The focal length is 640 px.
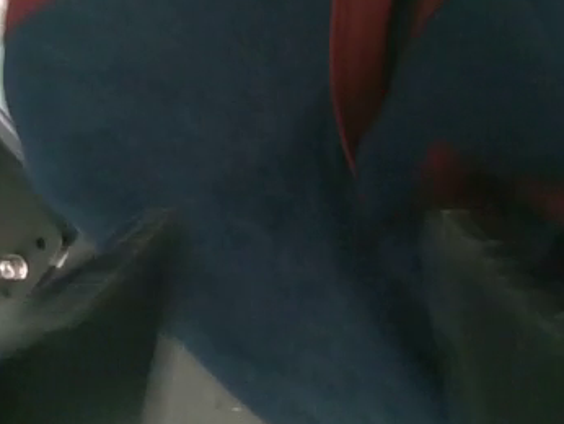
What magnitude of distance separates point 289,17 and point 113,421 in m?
0.141

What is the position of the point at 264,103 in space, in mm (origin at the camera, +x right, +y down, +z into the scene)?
(-5, -35, 206)

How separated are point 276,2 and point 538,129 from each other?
93 mm

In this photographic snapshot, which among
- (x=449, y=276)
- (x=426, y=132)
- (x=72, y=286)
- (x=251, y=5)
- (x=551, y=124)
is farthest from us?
(x=251, y=5)

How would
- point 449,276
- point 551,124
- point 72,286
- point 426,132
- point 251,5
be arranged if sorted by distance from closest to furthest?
point 72,286 < point 449,276 < point 551,124 < point 426,132 < point 251,5

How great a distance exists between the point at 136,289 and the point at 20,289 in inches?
9.82

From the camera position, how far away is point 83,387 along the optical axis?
0.091 meters

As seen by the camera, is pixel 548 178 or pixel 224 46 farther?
pixel 224 46

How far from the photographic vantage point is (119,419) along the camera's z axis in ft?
0.353

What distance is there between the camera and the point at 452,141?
177 mm

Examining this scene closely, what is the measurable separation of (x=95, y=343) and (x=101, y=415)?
0.012 metres

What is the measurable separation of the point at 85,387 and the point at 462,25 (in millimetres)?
136

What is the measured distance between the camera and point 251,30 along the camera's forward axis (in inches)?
7.99

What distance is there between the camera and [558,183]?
6.39 inches

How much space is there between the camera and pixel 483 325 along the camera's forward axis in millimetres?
107

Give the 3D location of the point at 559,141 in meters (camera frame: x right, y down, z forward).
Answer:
(0.072, -0.018, 0.160)

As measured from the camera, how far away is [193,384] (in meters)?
0.313

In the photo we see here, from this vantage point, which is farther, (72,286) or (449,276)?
(449,276)

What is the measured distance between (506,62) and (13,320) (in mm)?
135

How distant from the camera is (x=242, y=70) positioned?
20.4cm

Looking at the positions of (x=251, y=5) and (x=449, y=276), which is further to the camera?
(x=251, y=5)

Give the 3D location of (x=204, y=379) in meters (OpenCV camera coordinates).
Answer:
(-0.036, 0.077, 0.309)

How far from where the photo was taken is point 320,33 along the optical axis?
0.672 feet
